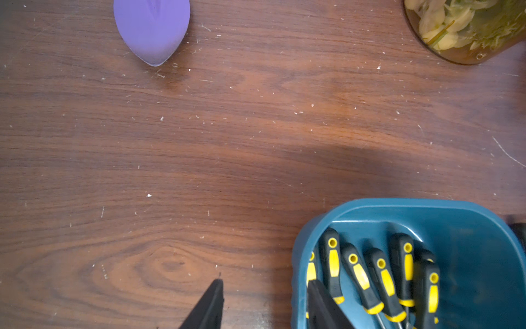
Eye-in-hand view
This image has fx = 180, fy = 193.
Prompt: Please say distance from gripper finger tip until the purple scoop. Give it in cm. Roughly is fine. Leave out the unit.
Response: 23

